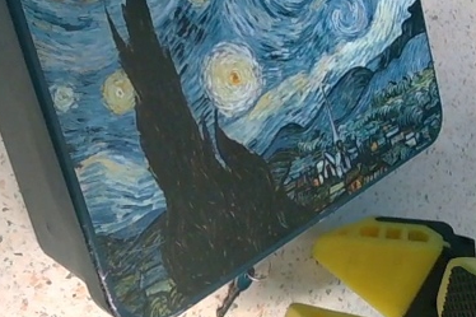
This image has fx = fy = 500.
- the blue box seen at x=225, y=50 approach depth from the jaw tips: 8.1 cm
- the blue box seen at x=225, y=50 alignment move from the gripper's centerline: Right 1.0 cm, up 1.5 cm
